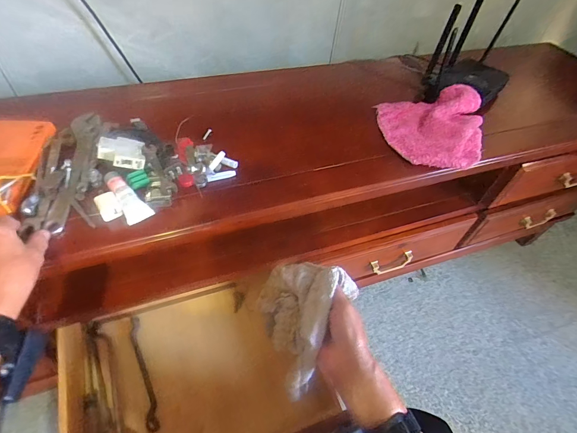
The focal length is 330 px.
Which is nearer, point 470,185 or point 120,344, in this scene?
point 120,344

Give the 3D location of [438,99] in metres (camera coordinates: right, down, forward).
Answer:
(0.318, -0.247, 0.706)

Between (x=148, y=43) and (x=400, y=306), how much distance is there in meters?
0.99

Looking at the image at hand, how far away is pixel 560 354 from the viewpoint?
1.02 meters

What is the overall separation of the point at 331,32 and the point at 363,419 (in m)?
0.89

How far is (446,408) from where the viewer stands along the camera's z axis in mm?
882

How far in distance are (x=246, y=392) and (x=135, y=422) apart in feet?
0.66

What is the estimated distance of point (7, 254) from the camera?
0.35 m

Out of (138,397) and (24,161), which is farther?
(138,397)

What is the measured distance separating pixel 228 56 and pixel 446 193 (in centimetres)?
65.7

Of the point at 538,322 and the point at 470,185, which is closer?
the point at 470,185

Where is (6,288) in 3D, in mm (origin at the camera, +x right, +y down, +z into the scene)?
(-280, 71, 331)

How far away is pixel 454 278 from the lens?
3.679ft

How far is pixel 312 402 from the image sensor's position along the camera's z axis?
59.7 centimetres

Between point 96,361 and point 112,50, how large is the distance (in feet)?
2.19

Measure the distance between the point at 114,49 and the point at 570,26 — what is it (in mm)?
1268

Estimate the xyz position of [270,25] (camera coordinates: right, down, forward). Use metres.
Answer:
(-0.046, -0.482, 0.845)

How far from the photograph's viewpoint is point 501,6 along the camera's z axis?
861 millimetres

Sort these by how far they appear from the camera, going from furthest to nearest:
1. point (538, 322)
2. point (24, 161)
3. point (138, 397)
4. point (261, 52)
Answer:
point (538, 322) → point (261, 52) → point (138, 397) → point (24, 161)

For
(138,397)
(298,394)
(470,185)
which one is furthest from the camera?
(470,185)

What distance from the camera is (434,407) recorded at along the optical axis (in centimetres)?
88.2

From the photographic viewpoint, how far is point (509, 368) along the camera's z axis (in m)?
0.95

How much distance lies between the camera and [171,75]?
0.84 meters
